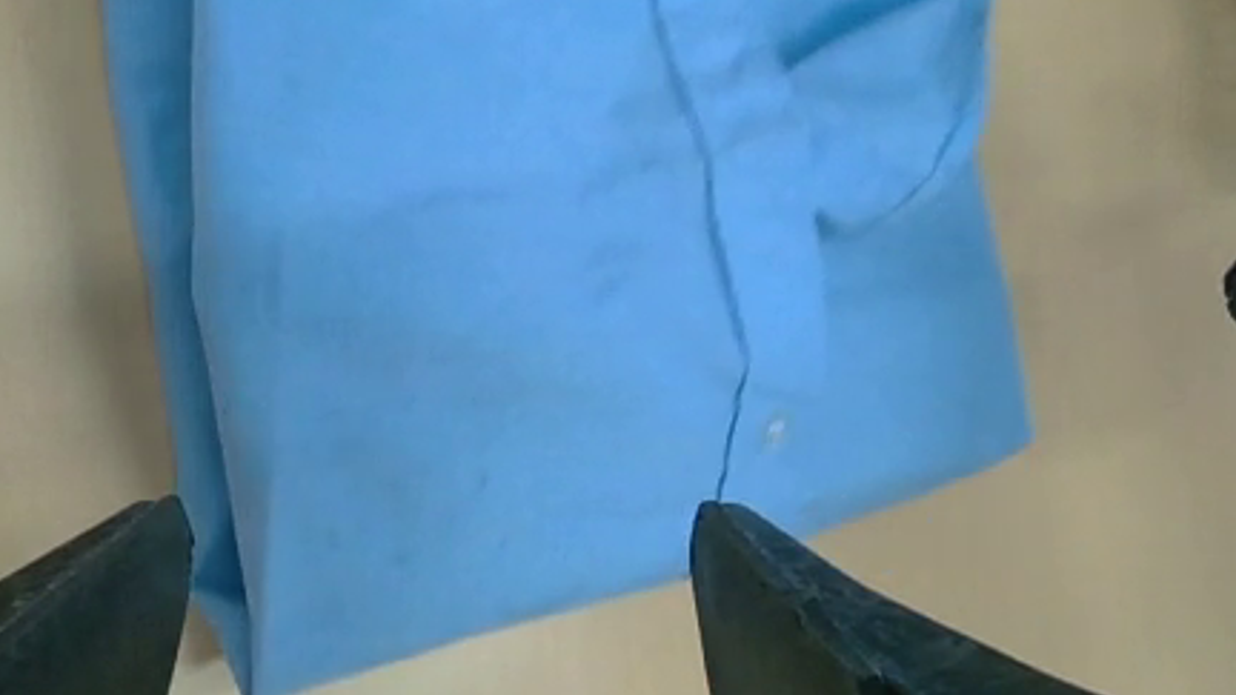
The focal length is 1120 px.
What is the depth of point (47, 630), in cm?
10.3
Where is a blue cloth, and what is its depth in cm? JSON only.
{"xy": [547, 101], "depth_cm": 25.4}
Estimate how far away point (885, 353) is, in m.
0.318
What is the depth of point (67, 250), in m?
0.240
